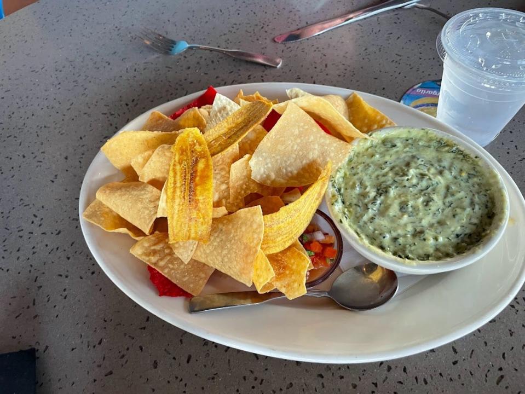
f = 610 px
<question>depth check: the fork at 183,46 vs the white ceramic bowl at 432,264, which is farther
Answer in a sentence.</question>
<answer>When the fork at 183,46 and the white ceramic bowl at 432,264 are compared by camera distance, the farther is the fork.</answer>
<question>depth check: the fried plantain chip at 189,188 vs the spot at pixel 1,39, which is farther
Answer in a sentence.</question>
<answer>When the fried plantain chip at 189,188 and the spot at pixel 1,39 are compared by camera distance, the farther is the spot at pixel 1,39.</answer>
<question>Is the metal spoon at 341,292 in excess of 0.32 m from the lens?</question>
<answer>Yes</answer>
